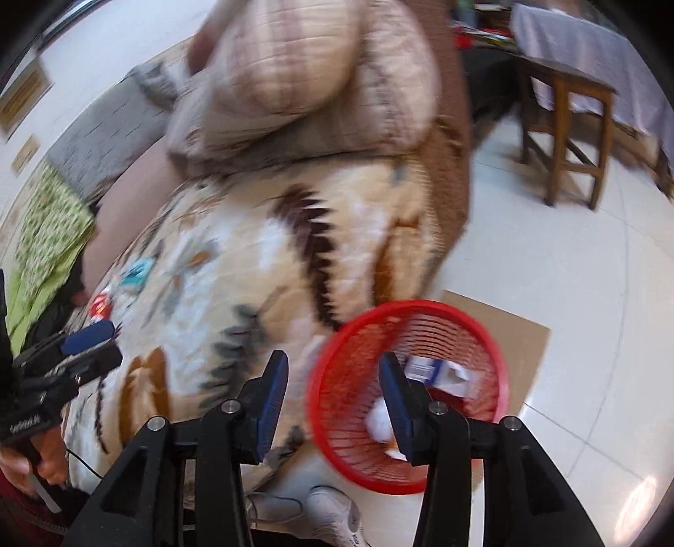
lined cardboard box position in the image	Lined cardboard box not visible
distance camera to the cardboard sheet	15 inches
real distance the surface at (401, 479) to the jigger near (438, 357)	Not in this picture
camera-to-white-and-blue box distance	11 inches
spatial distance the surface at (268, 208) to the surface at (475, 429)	12 inches
